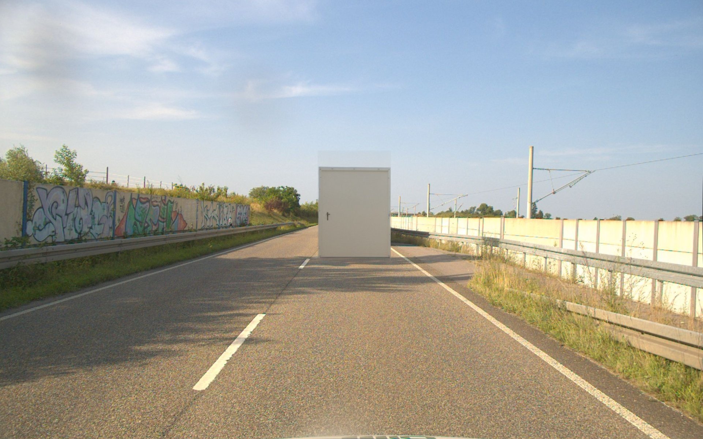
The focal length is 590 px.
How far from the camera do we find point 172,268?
16.1 m

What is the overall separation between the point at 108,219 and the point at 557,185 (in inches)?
1112

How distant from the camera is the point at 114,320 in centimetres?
845

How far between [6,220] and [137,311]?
299 inches

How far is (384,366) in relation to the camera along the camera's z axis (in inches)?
239

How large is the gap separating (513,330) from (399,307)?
2.36m

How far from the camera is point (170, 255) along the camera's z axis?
18191mm

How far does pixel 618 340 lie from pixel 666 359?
3.67 feet

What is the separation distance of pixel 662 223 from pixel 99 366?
21.0m

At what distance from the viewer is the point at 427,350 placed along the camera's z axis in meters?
6.67

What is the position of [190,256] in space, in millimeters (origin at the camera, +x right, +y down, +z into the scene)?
(-5427, 1174, 20015)

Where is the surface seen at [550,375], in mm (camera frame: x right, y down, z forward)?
(1929, 1447, 5736)

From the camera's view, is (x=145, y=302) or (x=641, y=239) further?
(x=641, y=239)

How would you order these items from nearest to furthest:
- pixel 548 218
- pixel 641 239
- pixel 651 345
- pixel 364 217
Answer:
pixel 651 345
pixel 641 239
pixel 364 217
pixel 548 218

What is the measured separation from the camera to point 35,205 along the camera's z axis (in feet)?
52.3

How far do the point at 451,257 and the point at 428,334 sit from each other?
13042mm

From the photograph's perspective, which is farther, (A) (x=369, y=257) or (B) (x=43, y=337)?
(A) (x=369, y=257)

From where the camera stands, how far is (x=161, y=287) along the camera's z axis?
39.8 feet

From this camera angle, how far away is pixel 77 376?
18.2 feet

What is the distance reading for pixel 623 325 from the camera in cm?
670

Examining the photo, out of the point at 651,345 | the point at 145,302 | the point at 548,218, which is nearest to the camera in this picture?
the point at 651,345

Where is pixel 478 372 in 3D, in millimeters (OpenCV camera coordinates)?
(1247, 1430, 5799)

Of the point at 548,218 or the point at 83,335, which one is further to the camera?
the point at 548,218
